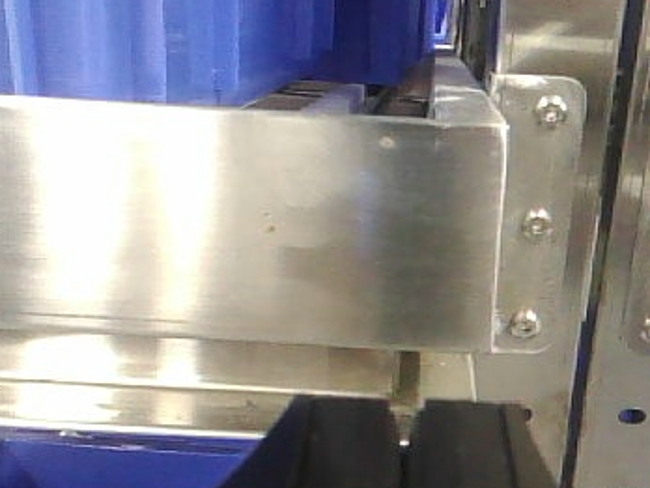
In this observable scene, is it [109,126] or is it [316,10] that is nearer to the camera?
[109,126]

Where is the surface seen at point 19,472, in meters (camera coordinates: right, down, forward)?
(-0.283, 0.212, 0.882)

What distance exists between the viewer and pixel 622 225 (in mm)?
402

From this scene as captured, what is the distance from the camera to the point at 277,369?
29.4 cm

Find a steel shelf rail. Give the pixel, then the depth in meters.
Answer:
[165, 215], 0.270 meters

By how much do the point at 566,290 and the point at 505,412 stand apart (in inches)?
12.48

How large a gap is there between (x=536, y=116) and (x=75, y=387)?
200 mm

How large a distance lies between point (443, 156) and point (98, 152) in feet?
0.321

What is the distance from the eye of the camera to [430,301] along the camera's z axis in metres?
0.274

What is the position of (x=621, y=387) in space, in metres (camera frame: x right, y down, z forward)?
(0.140, 0.068, 0.429)

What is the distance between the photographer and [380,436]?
103mm

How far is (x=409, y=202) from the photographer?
0.872 feet

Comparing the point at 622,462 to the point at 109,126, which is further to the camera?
the point at 622,462

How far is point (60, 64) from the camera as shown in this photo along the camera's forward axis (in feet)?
0.940

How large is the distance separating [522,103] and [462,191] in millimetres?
109

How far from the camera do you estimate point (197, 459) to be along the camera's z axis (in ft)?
2.857

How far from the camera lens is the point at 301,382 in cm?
29.7

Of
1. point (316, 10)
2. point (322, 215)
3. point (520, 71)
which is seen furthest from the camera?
point (316, 10)
